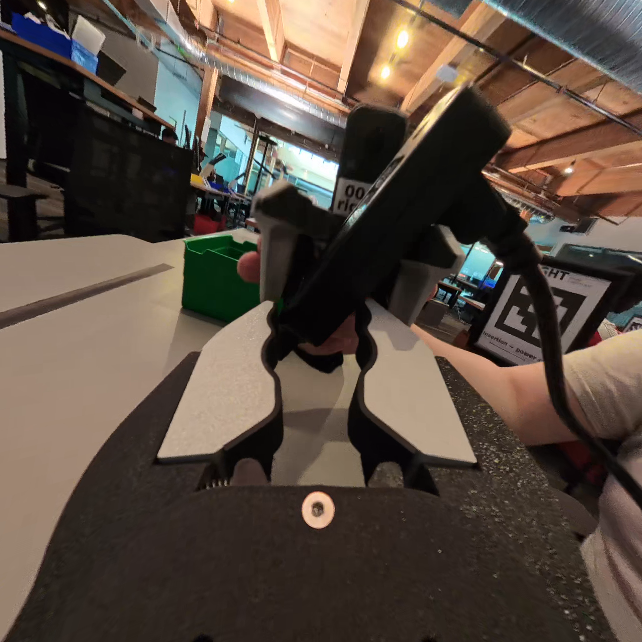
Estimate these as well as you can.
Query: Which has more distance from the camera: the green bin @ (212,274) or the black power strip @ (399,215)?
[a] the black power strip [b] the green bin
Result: [b] the green bin
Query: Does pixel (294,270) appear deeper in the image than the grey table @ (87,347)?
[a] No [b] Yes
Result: [a] No
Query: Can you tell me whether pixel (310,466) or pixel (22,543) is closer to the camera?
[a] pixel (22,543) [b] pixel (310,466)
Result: [a] pixel (22,543)
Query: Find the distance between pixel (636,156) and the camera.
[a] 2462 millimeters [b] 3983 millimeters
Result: [b] 3983 millimeters
